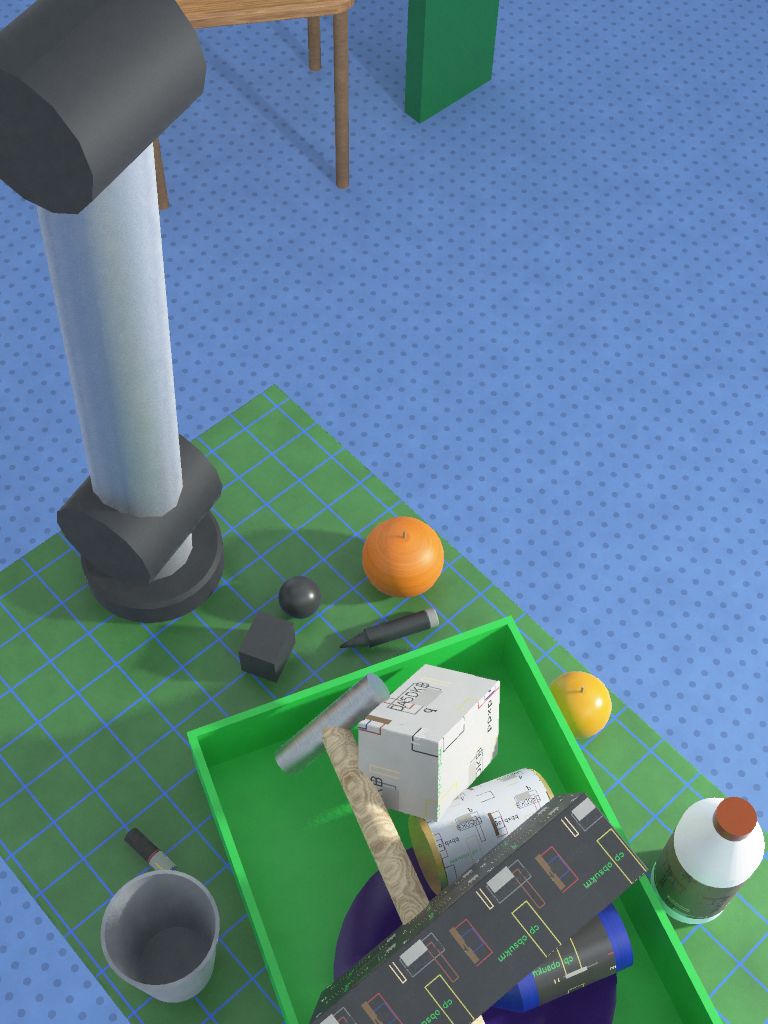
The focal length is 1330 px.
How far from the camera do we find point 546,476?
241.4cm

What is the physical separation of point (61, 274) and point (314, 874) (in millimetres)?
544

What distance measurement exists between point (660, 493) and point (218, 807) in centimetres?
148.9

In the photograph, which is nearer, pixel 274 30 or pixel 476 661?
pixel 476 661

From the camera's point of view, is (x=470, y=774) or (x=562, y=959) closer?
(x=562, y=959)

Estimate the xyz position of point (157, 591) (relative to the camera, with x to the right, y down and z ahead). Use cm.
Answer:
(-21.0, 7.4, 123.1)

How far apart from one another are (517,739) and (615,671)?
1048mm

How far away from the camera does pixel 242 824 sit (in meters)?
1.15

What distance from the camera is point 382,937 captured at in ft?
3.56

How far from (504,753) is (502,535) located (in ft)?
3.86

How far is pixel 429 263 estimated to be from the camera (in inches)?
106.03

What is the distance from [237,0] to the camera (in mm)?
2413

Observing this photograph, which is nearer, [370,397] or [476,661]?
[476,661]

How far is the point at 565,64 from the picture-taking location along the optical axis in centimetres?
303.3

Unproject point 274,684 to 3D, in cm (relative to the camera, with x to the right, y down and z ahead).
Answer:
(-10.0, 15.8, 122.0)

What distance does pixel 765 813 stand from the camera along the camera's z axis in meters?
2.07

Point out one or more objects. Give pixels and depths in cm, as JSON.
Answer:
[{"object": "cup", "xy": [162, 934], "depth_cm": 109.2}, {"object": "hammer", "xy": [359, 788], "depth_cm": 105.9}]

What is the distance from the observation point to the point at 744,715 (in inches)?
85.20
